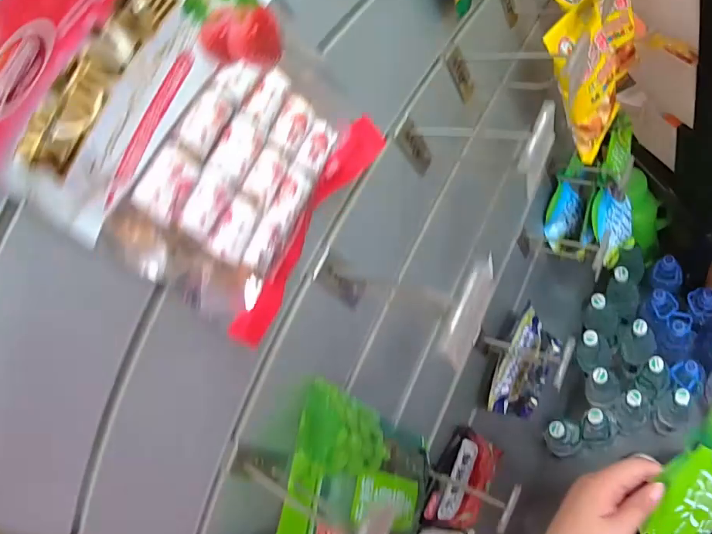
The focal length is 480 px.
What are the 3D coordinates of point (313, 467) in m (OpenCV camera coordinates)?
(-0.039, 0.148, 0.339)

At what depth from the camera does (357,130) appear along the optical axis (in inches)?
12.27

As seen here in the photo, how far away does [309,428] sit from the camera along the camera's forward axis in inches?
13.59

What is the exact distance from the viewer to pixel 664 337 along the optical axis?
0.997 m

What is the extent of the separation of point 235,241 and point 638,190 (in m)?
1.076

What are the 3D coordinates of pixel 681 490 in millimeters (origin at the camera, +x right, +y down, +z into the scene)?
(223, 164, 254)

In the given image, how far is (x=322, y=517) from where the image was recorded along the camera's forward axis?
0.341 m

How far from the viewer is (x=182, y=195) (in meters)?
0.221

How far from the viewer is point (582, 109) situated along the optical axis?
48.8 centimetres

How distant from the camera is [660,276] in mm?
1029

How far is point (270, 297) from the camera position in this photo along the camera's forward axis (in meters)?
0.291

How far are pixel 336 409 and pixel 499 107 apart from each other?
364mm

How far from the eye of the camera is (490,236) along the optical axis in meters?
0.560

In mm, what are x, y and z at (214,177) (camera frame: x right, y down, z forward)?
(-73, -44, 231)
